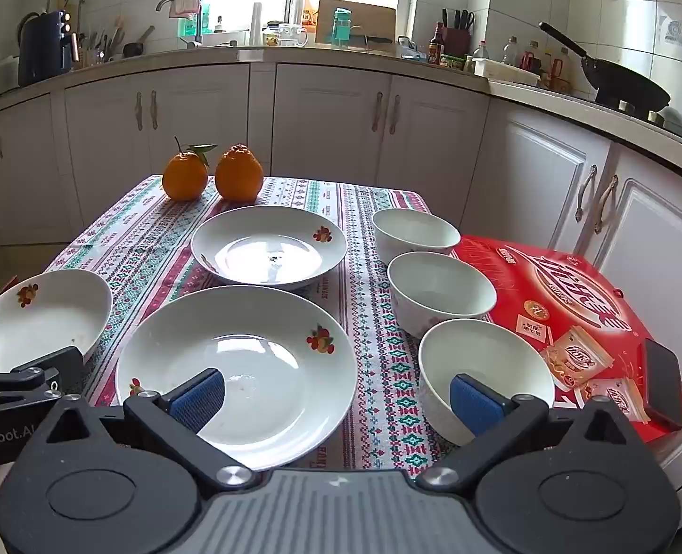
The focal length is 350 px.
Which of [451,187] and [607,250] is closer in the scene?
[607,250]

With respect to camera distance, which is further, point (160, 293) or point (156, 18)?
point (156, 18)

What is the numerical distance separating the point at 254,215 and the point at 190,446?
42.8 centimetres

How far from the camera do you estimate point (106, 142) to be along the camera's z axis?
103.0 cm

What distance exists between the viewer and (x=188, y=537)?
37 mm

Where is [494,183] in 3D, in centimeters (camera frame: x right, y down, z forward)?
(53.2, -32.8, 111.3)

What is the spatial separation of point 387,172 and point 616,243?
83.7 cm

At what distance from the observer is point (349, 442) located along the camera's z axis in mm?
231

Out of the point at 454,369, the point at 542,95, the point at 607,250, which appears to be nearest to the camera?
the point at 454,369

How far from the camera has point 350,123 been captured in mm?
1128

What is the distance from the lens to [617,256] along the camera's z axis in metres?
0.585

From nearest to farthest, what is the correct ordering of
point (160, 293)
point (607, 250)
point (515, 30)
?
point (160, 293)
point (607, 250)
point (515, 30)

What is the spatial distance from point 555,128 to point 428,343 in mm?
844

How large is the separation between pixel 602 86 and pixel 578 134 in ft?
0.854

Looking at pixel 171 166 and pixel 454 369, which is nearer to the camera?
pixel 454 369

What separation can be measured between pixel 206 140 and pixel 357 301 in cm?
101.7

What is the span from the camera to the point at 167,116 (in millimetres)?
1029

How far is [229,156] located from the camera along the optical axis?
0.513 m

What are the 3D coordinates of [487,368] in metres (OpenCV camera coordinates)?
(0.125, 0.076, 0.274)

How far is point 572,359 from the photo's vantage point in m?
0.348

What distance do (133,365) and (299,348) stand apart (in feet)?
0.456

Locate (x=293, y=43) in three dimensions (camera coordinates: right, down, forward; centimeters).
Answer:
(-16.9, -84.9, 106.1)

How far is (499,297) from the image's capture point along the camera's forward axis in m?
0.431
